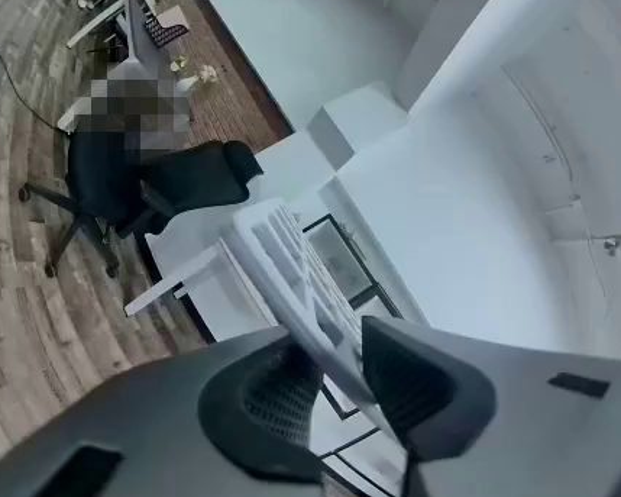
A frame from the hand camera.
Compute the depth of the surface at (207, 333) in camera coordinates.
Depth: 1.540 metres.
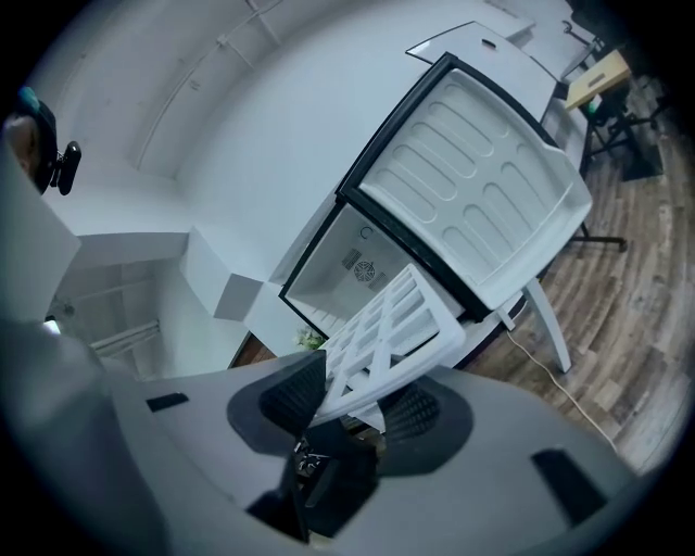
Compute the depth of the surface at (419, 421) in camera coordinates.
Depth: 0.061 metres.
